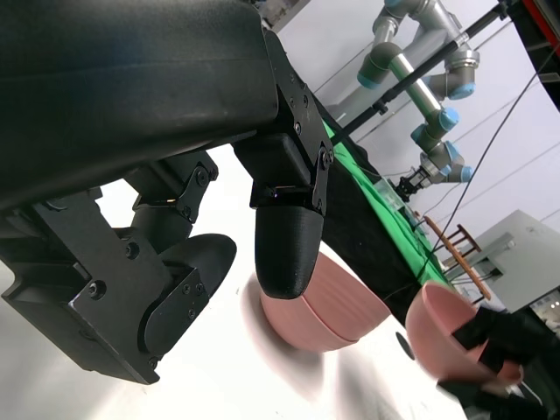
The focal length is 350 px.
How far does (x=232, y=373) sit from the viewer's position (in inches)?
9.81

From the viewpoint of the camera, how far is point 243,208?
1.531 feet

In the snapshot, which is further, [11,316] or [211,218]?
[211,218]

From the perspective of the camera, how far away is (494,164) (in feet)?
7.038

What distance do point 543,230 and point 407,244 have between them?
42.61 inches

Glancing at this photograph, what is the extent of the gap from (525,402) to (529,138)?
227.8 cm

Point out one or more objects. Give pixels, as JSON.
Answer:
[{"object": "held bowl", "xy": [446, 328]}]

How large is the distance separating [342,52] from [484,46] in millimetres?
822

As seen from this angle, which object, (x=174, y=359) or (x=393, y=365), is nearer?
(x=174, y=359)

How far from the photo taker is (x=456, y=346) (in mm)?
301

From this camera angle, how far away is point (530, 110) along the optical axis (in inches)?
80.46

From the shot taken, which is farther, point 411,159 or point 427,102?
point 411,159

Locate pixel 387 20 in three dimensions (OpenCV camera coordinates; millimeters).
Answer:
(519, -959, 1742)

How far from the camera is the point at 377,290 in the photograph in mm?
1062

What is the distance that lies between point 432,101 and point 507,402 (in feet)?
4.056

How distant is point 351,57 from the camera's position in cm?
208.1

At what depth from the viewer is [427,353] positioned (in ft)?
1.075

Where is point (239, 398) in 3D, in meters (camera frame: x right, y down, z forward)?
(-0.031, 0.131, 0.239)
